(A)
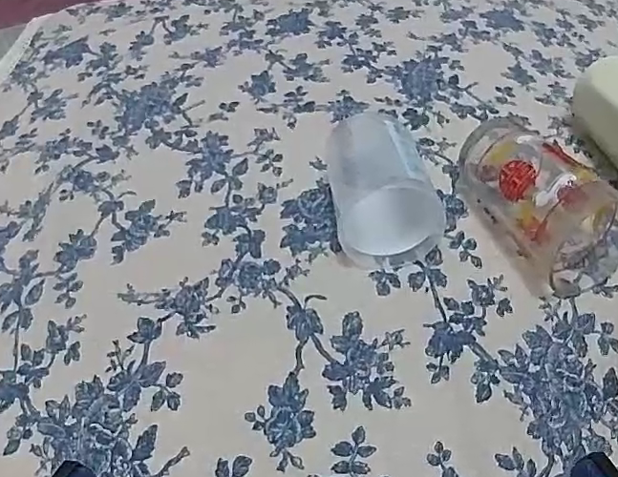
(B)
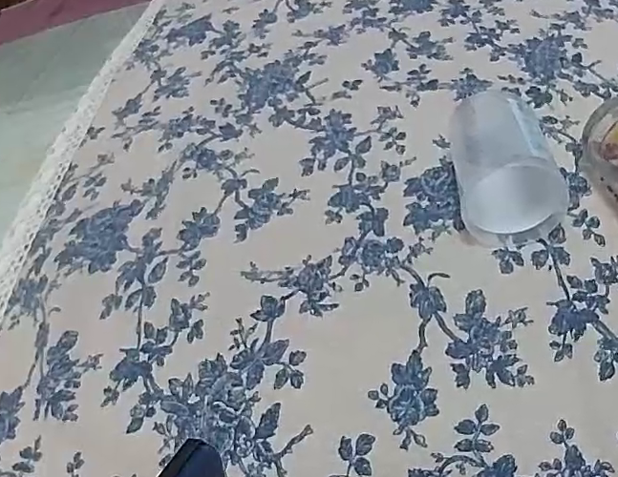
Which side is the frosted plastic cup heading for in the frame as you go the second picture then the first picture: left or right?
left
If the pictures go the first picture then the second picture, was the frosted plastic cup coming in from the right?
no
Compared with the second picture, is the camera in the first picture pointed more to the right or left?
right
